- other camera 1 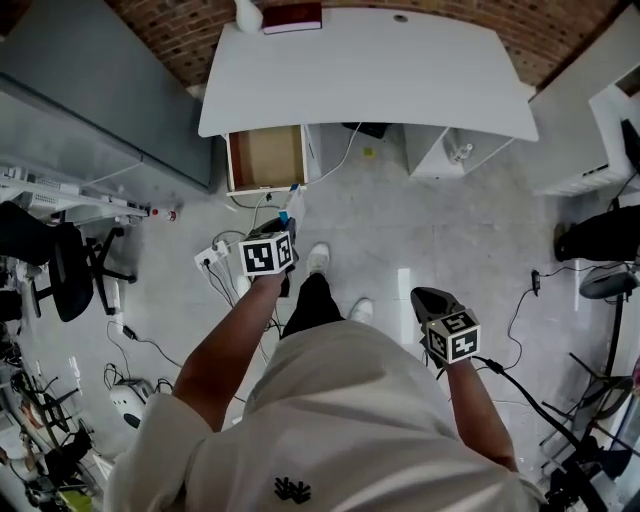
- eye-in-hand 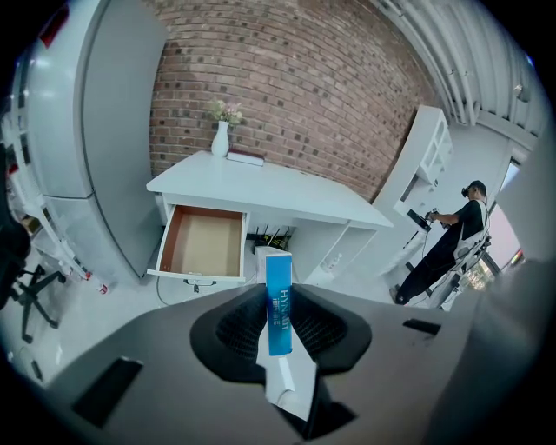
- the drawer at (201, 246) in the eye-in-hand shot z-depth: 22 in
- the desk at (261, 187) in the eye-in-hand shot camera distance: 22 in
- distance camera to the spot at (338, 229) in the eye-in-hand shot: 30 in
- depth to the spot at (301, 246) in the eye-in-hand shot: 46 in
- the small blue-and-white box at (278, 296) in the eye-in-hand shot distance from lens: 4 in
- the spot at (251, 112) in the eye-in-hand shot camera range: 29 in
